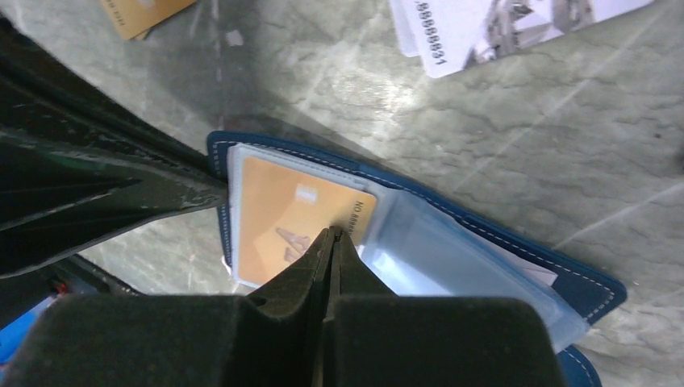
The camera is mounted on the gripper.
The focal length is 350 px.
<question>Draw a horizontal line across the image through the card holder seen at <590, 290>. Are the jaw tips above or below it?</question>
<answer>above</answer>
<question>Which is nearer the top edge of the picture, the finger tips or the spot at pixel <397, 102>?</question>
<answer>the spot at pixel <397, 102></answer>
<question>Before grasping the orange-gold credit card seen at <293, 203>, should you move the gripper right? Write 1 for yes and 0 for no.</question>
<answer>0</answer>
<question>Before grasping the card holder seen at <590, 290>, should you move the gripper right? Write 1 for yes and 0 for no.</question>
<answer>1</answer>
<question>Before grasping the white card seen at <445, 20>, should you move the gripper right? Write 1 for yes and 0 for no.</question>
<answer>1</answer>
